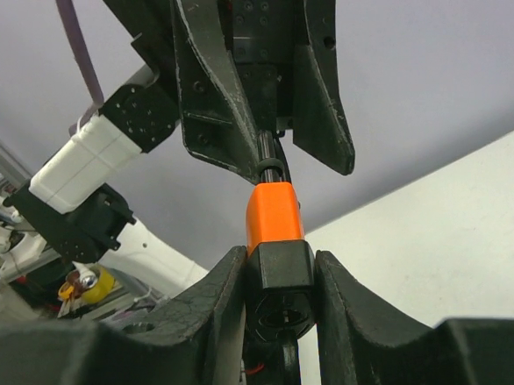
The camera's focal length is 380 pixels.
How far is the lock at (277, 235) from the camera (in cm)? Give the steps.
Actual size ≈ 1.9 cm
Opposite edges: (247, 236), (304, 235)
Apparent size = √((304 - 247)² + (236 - 235)²) = 57 px
Distance from the camera = focal length × actual size / apparent size = 380 × 1.9 / 57 = 12.7 cm
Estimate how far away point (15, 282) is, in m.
2.104
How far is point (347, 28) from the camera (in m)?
0.686
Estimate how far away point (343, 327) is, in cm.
7.4
